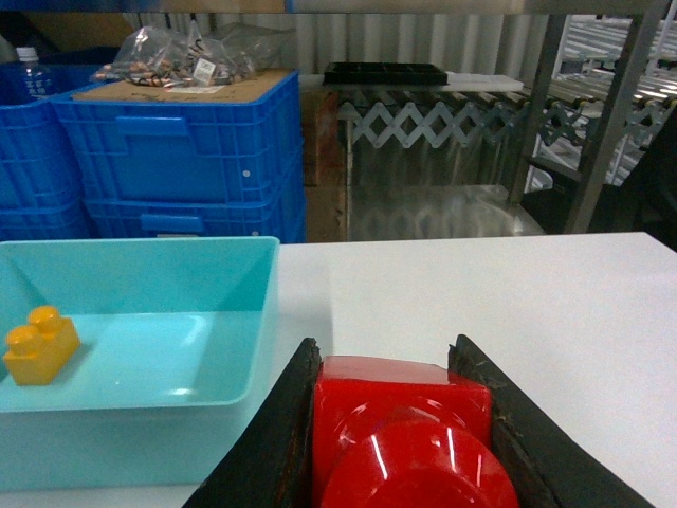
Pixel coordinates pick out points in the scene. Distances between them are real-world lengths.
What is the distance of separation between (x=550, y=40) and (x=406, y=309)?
3.531 feet

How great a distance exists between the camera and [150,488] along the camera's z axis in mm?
331

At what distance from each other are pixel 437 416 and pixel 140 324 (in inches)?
19.45

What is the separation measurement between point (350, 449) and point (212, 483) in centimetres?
2.1

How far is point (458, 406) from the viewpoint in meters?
0.077

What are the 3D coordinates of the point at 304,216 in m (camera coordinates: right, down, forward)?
(-0.101, -0.120, 1.070)

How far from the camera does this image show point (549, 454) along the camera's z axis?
65 millimetres

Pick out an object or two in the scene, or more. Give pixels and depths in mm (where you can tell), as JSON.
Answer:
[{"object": "red block", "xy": [402, 424], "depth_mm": 65}, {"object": "folding lattice gate", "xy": [444, 116], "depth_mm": 1538}, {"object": "shelf", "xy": [604, 116], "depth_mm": 970}, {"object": "blue box", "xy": [136, 433]}]

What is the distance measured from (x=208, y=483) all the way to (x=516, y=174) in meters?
1.483

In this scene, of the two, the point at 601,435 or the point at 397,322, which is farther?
the point at 397,322

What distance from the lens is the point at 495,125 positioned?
1590 millimetres

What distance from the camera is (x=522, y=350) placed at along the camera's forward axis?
49.1 cm

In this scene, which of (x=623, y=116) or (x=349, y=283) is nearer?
(x=349, y=283)

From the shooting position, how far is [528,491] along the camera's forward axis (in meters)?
0.063

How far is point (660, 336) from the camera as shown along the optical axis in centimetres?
51.7

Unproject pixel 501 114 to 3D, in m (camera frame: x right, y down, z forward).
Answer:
(0.574, -0.545, 1.545)

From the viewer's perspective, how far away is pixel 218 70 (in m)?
0.808

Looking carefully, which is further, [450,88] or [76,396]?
[450,88]
